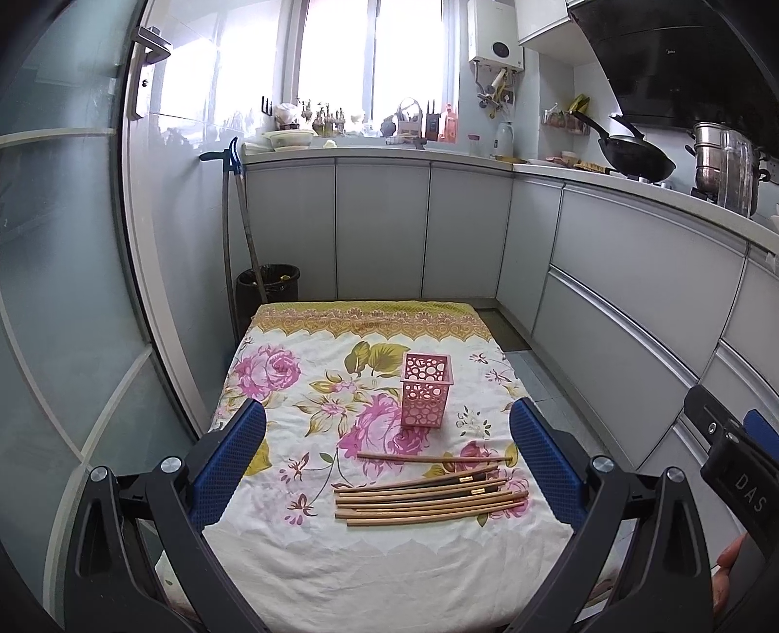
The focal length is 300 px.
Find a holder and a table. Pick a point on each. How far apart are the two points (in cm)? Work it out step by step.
Holder: pixel (425, 397), depth ≈ 44.0 cm
Table: pixel (390, 575), depth ≈ 24.9 cm
Offset across the image ≈ 18.1 cm
Depth offset = 44.0 - 24.9 = 19.1 cm
Distance = √(offset across the image² + depth offset²) = √(18.1² + 19.1²) = 26.3 cm
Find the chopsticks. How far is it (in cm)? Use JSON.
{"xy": [429, 493], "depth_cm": 35.3}
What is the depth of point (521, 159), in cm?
146.2
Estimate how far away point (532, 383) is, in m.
1.04
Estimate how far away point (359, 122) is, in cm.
154.1
